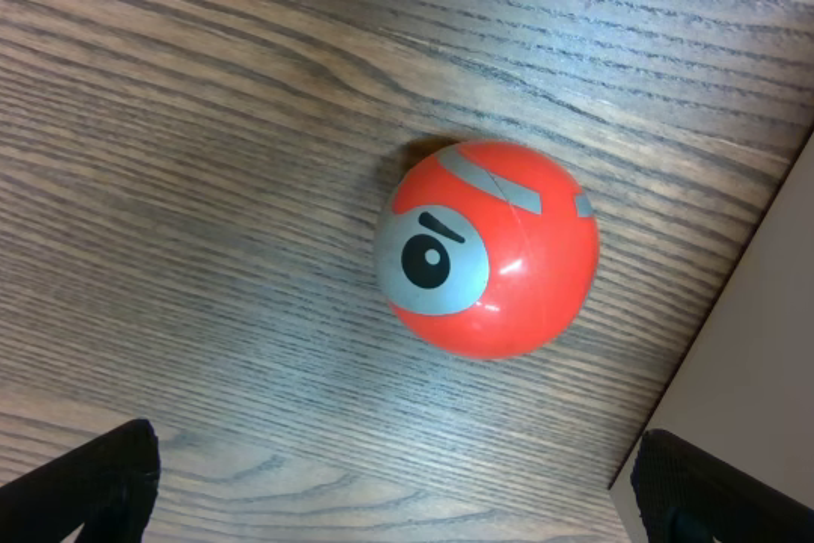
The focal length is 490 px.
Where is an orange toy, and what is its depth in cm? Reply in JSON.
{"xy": [486, 240], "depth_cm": 10.7}
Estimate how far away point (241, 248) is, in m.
0.17
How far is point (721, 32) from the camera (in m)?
0.14
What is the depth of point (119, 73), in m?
0.15
